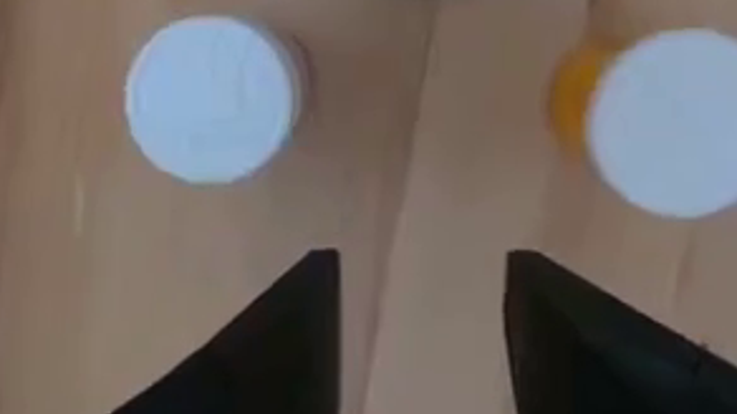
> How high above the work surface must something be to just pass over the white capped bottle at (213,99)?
approximately 76 millimetres
